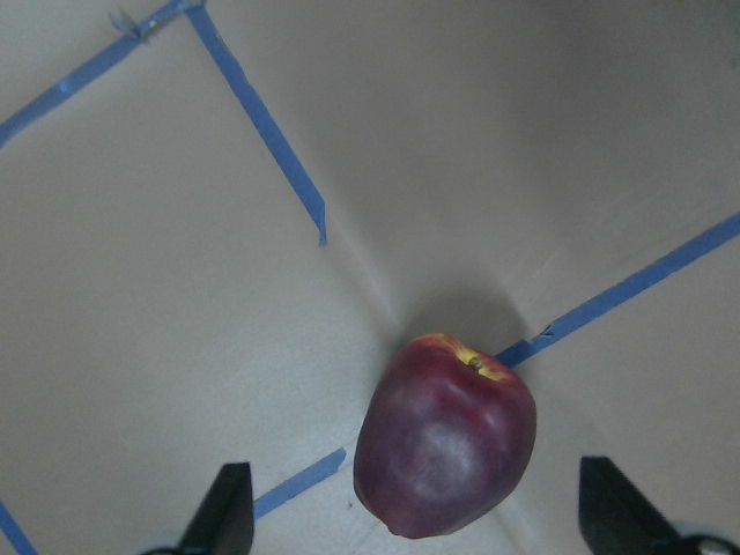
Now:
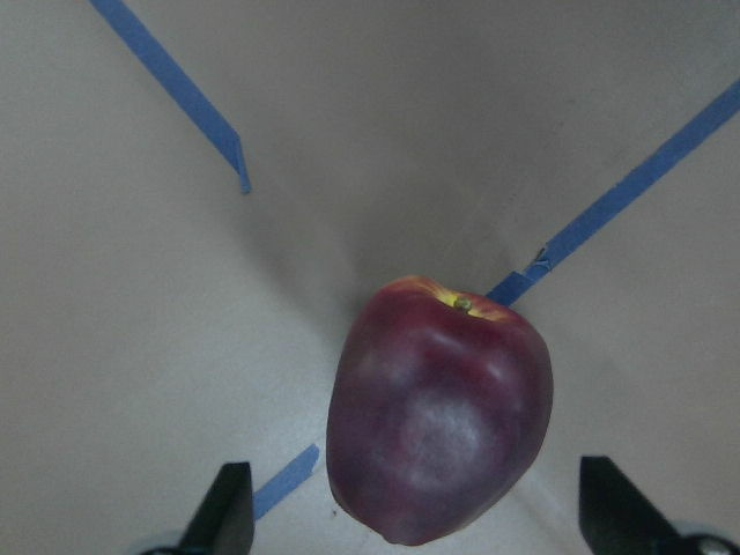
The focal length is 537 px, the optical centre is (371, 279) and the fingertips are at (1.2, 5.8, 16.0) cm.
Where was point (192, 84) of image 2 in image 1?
[295, 158]
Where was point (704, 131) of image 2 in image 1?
[697, 252]
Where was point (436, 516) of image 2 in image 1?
[431, 518]
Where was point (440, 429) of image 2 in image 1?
[443, 455]
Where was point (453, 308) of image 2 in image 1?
[467, 365]
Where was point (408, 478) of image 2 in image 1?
[414, 486]
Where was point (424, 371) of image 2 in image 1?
[438, 411]
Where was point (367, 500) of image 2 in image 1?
[381, 497]
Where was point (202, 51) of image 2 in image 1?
[307, 134]
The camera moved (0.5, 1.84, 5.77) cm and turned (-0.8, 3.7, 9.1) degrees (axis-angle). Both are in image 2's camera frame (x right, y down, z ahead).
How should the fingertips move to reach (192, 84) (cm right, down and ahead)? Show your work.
Match in image 1: (295, 158)
Lens distortion: small
Corrected for the turn = (295, 158) rotated by (0.8, -3.7, -9.1) degrees = (240, 165)
Shift in y = 165 − 84 = 81 px
Pixels from centre = 165 − 279 = -114 px
Depth = (focal length × move down − pixels from centre × move ahead) ÷ shift = (537 × 1.84 − (-114) × 5.77) ÷ 81 = (988.08 − (-657.78)) ÷ 81 = 1645.86 ÷ 81 = 20.3 cm
Right of the camera = (x − centre x) × depth ÷ focal length = (192 − 371) × 20.3 ÷ 537 = -6.8 cm
Down from the camera = (y − centre y) × depth ÷ focal length = (84 − 279) × 20.3 ÷ 537 = -7.4 cm
From the fingertips = (right, down, depth) − fingertips = (-6.8, -7.4, 20.3) − (1.2, 5.8, 16.0) = (-8.0, -13.2, 4.3) cm
If I closed now, would that point be between the fingertips? no
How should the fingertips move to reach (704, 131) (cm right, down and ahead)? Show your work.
Match in image 1: (697, 252)
Lens distortion: small
Corrected for the turn = (697, 252) rotated by (0.8, -3.7, -9.1) degrees = (643, 199)
Shift in y = 199 − 131 = 68 px
Pixels from centre = 199 − 279 = -80 px
Depth = (focal length × move down − pixels from centre × move ahead) ÷ shift = (537 × 1.84 − (-80) × 5.77) ÷ 68 = (988.08 − (-461.6)) ÷ 68 = 1449.68 ÷ 68 = 21.3 cm
Right of the camera = (x − centre x) × depth ÷ focal length = (704 − 371) × 21.3 ÷ 537 = 13.2 cm
Down from the camera = (y − centre y) × depth ÷ focal length = (131 − 279) × 21.3 ÷ 537 = -5.9 cm
From the fingertips = (right, down, depth) − fingertips = (13.2, -5.9, 21.3) − (1.2, 5.8, 16.0) = (12.0, -11.7, 5.3) cm
If I closed now, would that point be between the fingertips? no
